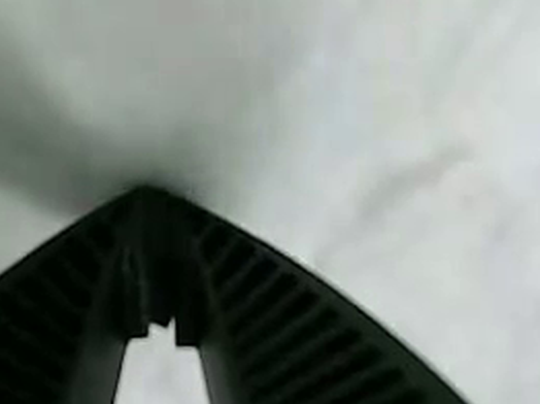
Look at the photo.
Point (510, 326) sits 183 mm from the camera.
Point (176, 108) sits 140 mm from the camera.
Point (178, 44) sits 133 mm from the camera.
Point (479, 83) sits 143 mm from the camera.
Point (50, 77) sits 134 mm from the camera.
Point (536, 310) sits 180 mm from the camera.
